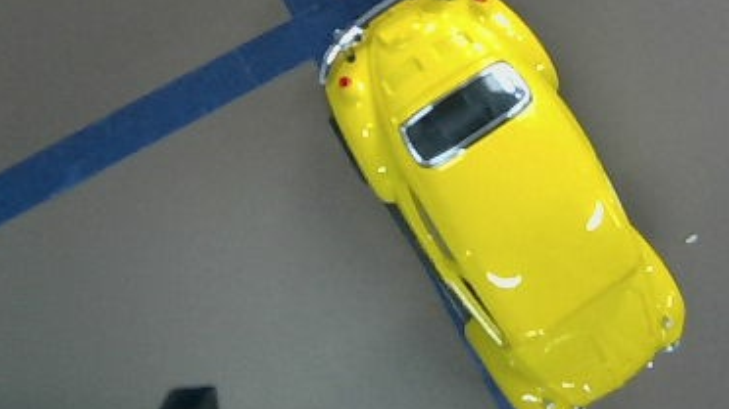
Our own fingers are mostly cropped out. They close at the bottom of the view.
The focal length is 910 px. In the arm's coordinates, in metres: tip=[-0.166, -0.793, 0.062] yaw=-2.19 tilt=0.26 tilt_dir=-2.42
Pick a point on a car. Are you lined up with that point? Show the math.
Car: at (451, 118)
Where the gripper would land: (412, 279)
Offset right in the image ~ 0.001 m
Offset up in the image ~ 0.046 m
Image right, in the arm's axes = (cos(yaw), sin(yaw)) = (cos(-2.19), sin(-2.19)) = (-0.580, -0.814)
Image up, in the arm's axes = (-sin(yaw), cos(yaw)) = (0.814, -0.580)
Move = offset right * image right + offset up * image up = 0.001 * (-0.580, -0.814) + 0.046 * (0.814, -0.580) = (0.037, -0.027) m
New position = tip + move = (-0.166, -0.793) + (0.037, -0.027) = (-0.129, -0.820) m
Length of the move = sqrt(0.037**2 + (-0.027)**2) = 0.046 m
Lined up (within 0.02 m)? 0.046 >= 0.02, so no
